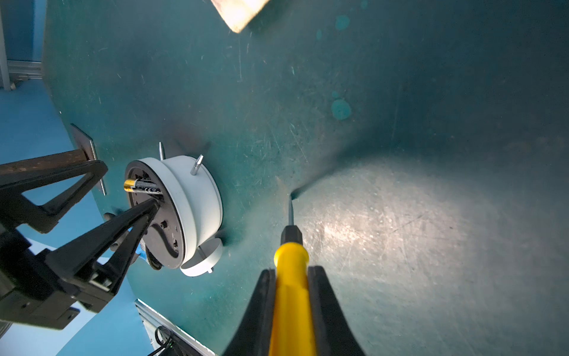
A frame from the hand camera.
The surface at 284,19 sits 13.4 centimetres from the camera.
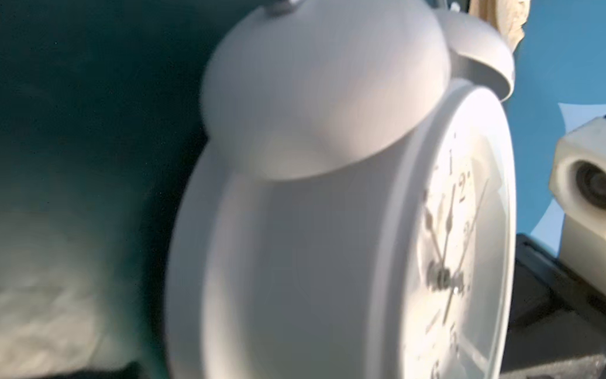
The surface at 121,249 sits 8.6 centimetres from the camera.
